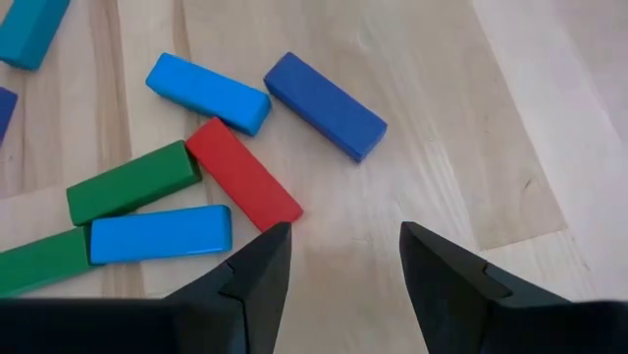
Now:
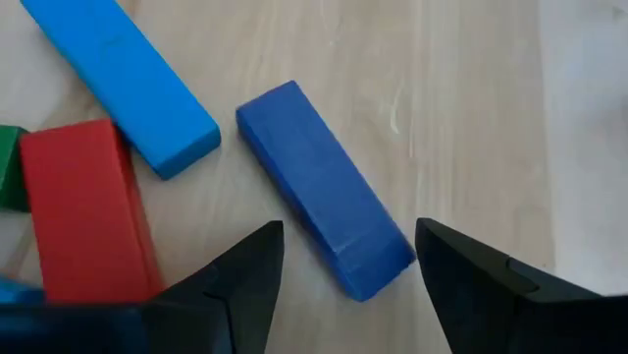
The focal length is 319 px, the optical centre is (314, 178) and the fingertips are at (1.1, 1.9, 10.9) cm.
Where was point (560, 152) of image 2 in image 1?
out of view
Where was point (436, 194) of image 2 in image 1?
[408, 81]
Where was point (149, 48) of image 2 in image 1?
[213, 75]
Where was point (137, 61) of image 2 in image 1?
[212, 83]
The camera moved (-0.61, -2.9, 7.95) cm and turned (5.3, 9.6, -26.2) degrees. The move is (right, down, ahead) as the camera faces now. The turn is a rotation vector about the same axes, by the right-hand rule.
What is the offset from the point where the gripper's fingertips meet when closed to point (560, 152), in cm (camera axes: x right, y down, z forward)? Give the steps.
Match in image 1: out of view, so can't triangulate
Depth ≈ 14.8 cm
Right of the camera ≈ 11.6 cm
Down from the camera ≈ -1.2 cm
From the fingertips = (right, down, depth) - fingertips = (11.6, -1.2, 14.8) - (1.1, 1.9, 10.9) = (10.5, -3.1, 3.9) cm
Between the fingers? no
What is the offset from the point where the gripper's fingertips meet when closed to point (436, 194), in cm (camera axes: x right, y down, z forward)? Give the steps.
Match in image 1: (408, 81)
Lens distortion: small
With the camera's turn undone = (408, 81) rotated by (-5.3, -9.6, 26.2) degrees = (377, 151)
Disparity in x = 377 - 436 = -59 px
Pixels from centre = 377 - 314 = 63 px
Depth = (focal length × move right - pixels from centre × move ahead) / disparity = (319 × (-0.61) - 63 × 7.95) / (-59) = (-194.59 - 500.85) / (-59) = -695.44 / (-59) = 11.8 cm
Right of the camera = (x - centre x) × depth / focal length = (436 - 314) × 11.8 / 319 = 4.5 cm
Down from the camera = (y - centre y) × depth / focal length = (194 - 178) × 11.8 / 319 = 0.6 cm
From the fingertips = (right, down, depth) - fingertips = (4.5, 0.6, 11.8) - (1.1, 1.9, 10.9) = (3.4, -1.3, 0.9) cm
Between the fingers? maybe
